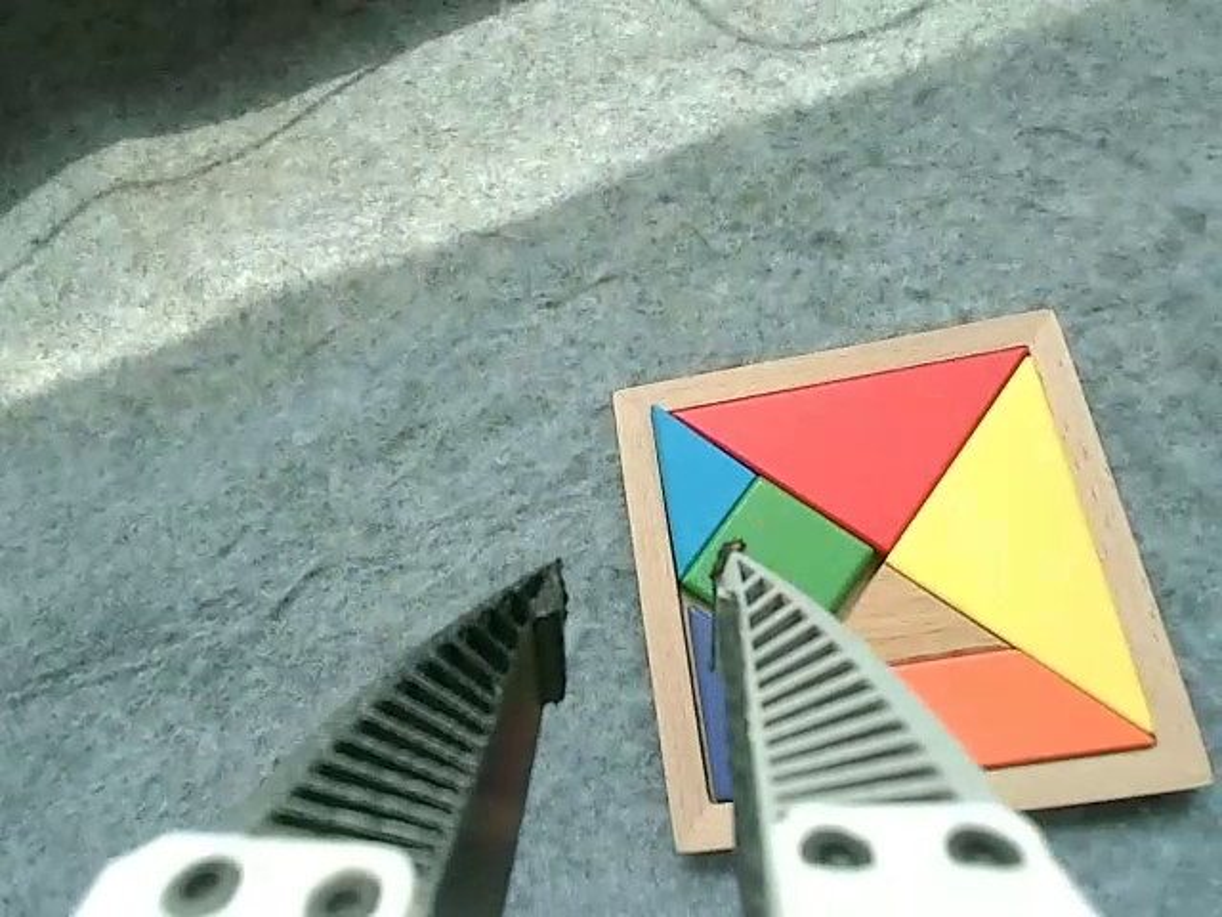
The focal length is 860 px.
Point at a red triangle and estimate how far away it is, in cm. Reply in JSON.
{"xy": [860, 447], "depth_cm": 22.6}
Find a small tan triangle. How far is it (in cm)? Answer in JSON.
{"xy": [905, 621], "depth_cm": 20.9}
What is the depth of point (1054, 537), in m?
0.210
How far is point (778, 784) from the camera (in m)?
0.084
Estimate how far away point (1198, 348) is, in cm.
22.8
